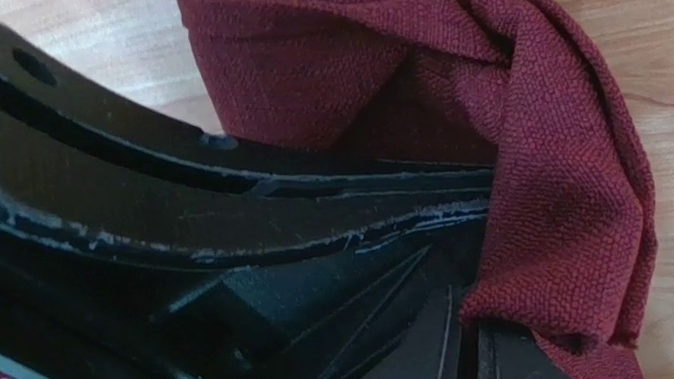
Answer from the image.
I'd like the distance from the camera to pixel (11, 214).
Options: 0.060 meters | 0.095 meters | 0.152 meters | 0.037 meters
0.095 meters

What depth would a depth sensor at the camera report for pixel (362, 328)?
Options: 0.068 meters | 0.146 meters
0.146 meters

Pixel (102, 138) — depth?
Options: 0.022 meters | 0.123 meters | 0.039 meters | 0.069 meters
0.123 meters

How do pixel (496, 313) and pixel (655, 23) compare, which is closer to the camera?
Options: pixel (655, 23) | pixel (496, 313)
pixel (496, 313)

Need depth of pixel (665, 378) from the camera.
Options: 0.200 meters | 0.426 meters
0.200 meters

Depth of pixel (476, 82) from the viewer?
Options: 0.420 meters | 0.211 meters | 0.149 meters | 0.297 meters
0.149 meters

